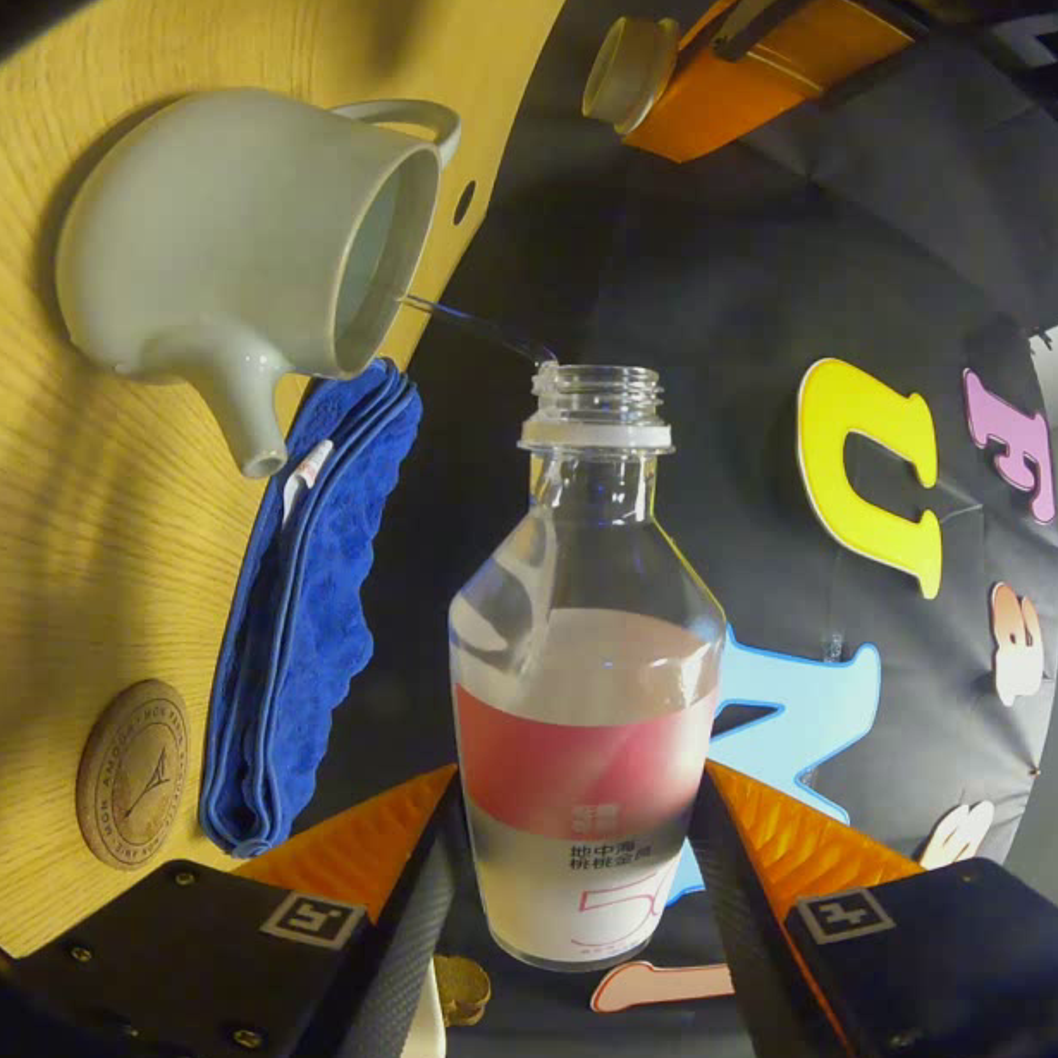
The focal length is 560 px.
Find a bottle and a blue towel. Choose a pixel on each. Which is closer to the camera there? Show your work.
Bottle: at (582, 615), depth ≈ 9.1 cm
Blue towel: at (300, 640), depth ≈ 24.5 cm
Depths: 9.1 < 24.5
Answer: bottle
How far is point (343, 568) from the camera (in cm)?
30.6
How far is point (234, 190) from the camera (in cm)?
6.2
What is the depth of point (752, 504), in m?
0.600
